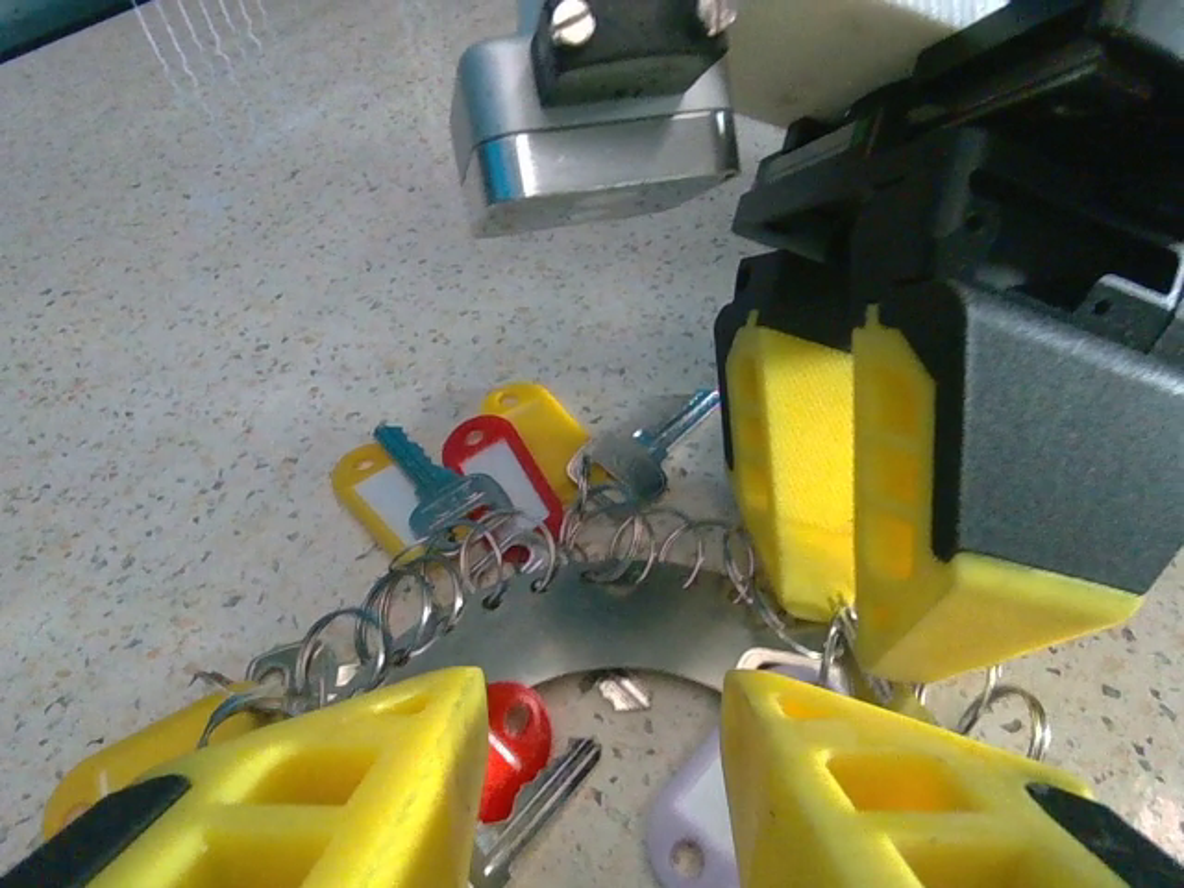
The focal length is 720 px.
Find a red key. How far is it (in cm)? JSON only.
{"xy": [520, 722], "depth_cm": 14.6}
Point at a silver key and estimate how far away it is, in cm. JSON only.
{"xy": [541, 800], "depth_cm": 14.0}
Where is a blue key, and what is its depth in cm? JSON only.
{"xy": [450, 498], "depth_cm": 18.5}
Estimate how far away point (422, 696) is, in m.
0.080
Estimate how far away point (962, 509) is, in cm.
9.6
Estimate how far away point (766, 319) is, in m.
0.145
